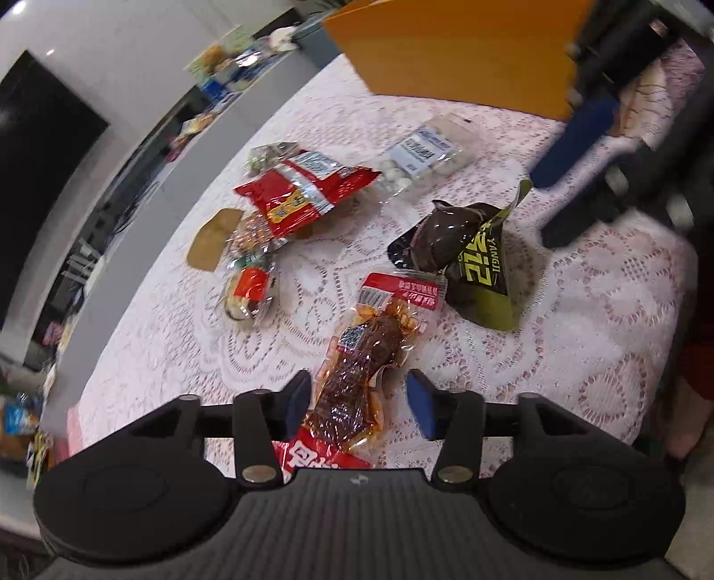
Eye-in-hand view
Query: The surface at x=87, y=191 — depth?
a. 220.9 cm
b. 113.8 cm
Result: b.
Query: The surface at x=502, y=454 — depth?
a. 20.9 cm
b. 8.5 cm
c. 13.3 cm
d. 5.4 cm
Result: c.
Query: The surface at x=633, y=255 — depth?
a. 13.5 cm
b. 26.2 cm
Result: a.
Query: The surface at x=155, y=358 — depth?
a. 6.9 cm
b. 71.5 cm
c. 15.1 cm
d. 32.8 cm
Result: d.
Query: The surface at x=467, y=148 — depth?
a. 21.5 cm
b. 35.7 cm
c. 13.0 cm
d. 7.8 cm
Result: a.
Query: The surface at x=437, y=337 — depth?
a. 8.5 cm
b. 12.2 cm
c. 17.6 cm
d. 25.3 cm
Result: c.
